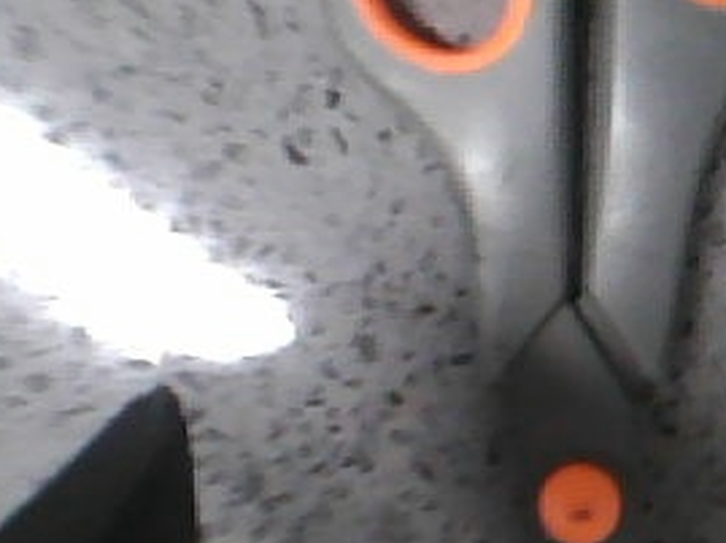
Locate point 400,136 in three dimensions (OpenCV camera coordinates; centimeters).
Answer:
(0.5, -1.7, 17.0)

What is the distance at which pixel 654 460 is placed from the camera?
6.68 inches

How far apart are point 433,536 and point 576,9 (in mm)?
69

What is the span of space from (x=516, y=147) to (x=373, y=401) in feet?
0.127

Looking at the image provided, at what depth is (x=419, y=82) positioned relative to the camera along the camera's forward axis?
0.523ft

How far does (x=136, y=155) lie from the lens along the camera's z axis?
174 millimetres

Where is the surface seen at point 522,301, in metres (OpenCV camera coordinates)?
(0.019, 0.004, 0.161)

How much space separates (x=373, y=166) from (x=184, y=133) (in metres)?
0.025

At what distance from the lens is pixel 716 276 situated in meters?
0.167

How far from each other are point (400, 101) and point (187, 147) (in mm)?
30

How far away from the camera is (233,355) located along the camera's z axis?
17.5 centimetres

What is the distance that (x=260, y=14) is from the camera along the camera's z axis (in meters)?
0.171

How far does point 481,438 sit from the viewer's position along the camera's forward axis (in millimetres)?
173

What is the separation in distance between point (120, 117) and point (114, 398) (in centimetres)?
3.6

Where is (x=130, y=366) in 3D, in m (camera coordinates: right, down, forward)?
(-0.030, 0.012, 0.177)

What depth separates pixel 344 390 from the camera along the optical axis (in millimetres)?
174

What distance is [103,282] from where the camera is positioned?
0.176 meters

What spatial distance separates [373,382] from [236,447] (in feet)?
0.064
